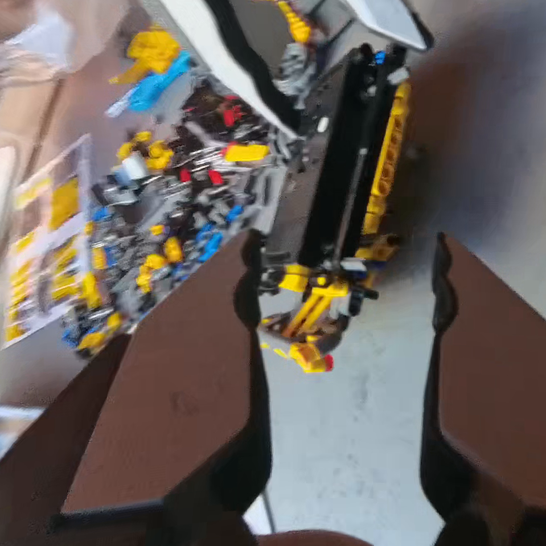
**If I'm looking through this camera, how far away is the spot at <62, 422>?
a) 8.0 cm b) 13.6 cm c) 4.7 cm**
a) 8.0 cm

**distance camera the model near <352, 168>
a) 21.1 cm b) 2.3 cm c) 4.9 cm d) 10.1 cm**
a) 21.1 cm

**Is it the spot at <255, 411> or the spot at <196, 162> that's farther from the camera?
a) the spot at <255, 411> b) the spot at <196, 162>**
b) the spot at <196, 162>

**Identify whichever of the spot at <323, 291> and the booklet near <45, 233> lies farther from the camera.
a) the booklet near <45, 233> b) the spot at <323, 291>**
a) the booklet near <45, 233>

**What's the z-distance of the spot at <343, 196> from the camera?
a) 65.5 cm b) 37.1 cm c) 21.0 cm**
c) 21.0 cm

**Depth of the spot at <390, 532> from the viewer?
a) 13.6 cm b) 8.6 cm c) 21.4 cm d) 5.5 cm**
c) 21.4 cm

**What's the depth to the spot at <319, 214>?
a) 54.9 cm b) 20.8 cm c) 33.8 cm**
b) 20.8 cm

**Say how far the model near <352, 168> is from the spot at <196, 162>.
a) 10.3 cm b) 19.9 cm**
b) 19.9 cm

